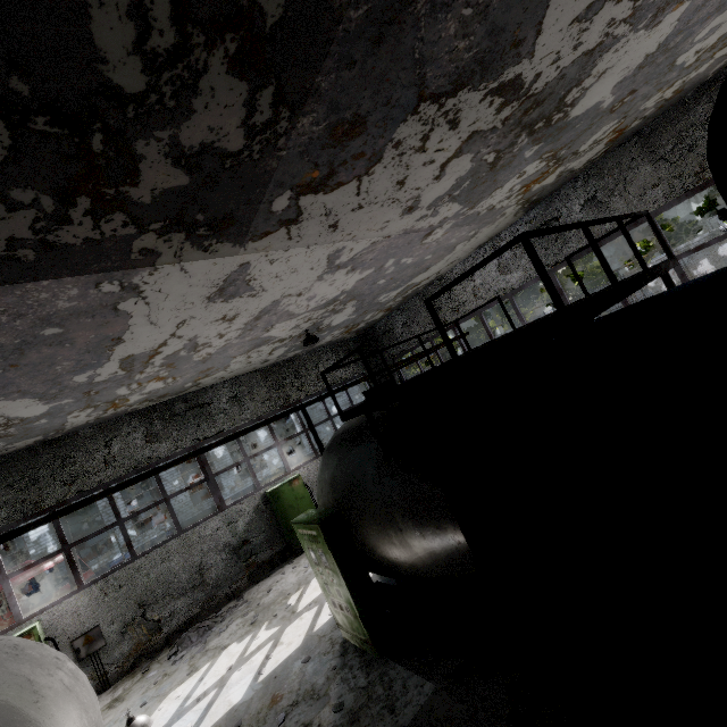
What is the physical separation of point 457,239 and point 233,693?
37.9 feet

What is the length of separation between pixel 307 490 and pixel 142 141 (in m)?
12.5

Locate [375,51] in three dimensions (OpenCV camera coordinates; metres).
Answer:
(0.11, -2.86, 3.34)

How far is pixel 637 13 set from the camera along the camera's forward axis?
14.7 ft

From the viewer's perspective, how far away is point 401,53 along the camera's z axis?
3.49m

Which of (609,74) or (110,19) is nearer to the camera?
(110,19)

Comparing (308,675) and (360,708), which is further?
(308,675)

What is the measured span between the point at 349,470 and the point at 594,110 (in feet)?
25.8

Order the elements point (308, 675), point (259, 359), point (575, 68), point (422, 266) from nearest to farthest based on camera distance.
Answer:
point (575, 68) → point (308, 675) → point (422, 266) → point (259, 359)

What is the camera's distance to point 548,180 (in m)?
8.89

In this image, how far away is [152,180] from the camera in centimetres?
357

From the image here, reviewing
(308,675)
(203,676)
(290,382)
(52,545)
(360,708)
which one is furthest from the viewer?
(52,545)

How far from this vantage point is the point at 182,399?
12.9 metres

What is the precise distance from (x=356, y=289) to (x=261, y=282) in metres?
3.78

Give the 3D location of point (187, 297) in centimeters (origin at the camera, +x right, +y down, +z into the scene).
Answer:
(-299, -113, 619)

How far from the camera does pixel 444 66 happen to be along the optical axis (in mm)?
3889

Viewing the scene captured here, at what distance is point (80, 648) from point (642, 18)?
670 inches

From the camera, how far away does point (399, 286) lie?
487 inches

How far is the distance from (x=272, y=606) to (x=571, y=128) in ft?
43.1

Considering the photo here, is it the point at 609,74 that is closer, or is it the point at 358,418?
the point at 609,74

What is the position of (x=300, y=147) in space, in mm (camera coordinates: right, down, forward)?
(-703, -2411, 4051)

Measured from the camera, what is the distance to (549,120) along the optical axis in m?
6.08

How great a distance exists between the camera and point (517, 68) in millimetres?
4457
